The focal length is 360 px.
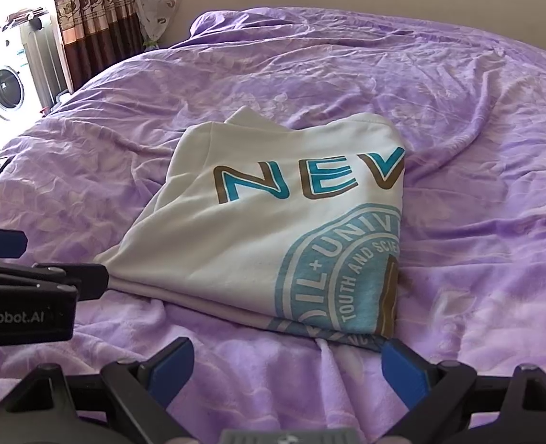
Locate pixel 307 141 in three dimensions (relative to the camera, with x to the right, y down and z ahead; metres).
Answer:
(0.042, -0.100, 0.440)

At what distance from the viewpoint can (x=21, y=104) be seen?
178.5cm

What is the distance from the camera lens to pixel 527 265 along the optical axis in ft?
0.71

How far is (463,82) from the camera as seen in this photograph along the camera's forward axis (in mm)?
644

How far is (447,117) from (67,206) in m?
0.56

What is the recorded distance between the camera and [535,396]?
67mm

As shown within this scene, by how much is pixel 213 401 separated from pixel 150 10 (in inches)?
88.19

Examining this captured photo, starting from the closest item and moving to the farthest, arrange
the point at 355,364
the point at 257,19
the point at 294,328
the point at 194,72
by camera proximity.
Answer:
the point at 355,364 < the point at 294,328 < the point at 194,72 < the point at 257,19

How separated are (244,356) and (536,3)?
7.469 ft

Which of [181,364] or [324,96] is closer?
[181,364]

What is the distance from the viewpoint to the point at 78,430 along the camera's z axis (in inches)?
2.10

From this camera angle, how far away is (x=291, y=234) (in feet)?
0.94

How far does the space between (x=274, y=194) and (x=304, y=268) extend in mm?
101

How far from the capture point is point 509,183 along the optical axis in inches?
14.68

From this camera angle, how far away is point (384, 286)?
0.24 meters

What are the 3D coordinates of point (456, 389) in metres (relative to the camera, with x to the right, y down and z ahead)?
(0.044, 0.040, 0.072)

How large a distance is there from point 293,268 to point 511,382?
195 mm

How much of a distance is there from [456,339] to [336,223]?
13.3 centimetres

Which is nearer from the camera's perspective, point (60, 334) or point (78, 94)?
point (60, 334)

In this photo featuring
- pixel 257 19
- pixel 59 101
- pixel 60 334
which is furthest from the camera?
pixel 59 101

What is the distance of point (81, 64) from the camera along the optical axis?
1491 millimetres

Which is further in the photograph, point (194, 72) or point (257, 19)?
point (257, 19)

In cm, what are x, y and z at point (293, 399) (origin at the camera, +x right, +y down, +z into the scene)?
(1.2, 11.0, 20.3)
